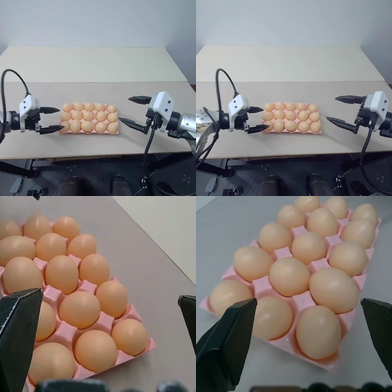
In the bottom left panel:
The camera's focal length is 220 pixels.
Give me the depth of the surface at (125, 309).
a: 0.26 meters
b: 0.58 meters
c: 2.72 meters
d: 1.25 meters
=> a
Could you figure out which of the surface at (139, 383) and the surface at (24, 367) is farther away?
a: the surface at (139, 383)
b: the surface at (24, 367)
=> a
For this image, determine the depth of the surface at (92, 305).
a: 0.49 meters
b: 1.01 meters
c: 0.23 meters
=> c
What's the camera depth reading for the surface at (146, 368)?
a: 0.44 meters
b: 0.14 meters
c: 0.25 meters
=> c
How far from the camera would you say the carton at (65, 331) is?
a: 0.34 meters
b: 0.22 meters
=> b
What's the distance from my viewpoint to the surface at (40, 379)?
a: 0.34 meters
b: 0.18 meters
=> b
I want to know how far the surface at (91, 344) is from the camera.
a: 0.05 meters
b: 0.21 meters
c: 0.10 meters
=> b
